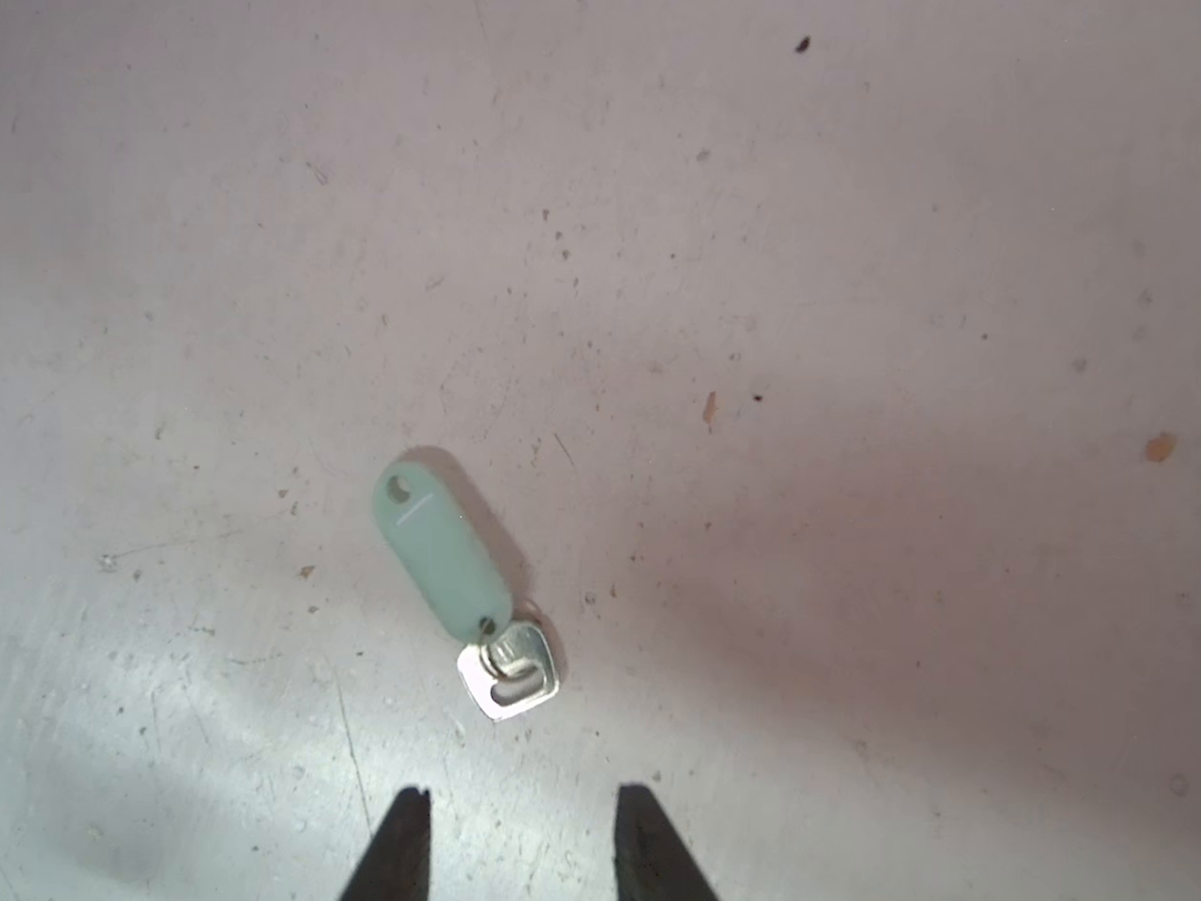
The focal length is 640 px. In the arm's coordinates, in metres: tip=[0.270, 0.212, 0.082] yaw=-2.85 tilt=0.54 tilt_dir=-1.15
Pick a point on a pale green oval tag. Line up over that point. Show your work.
Pale green oval tag: pixel (439, 562)
Where the gripper would land: (528, 685)
Offset right in the picture ≈ -0.023 m
Offset up in the picture ≈ 0.030 m
Picture right, in the arm's axes = (cos(yaw), sin(yaw)) = (cos(-2.85), sin(-2.85)) = (-0.958, -0.287)
Picture up, in the arm's axes = (-sin(yaw), cos(yaw)) = (0.287, -0.958)
Move = offset right × picture right + offset up × picture up = -0.023 × (-0.958, -0.287) + 0.030 × (0.287, -0.958) = (0.031, -0.022) m
New position = tip + move = (0.270, 0.212) + (0.031, -0.022) = (0.301, 0.190) m
Length of the move = √(0.031² + (-0.022)²) = 0.038 m
Lined up before moving (within 0.02 m)? 0.038 ≥ 0.02, so no
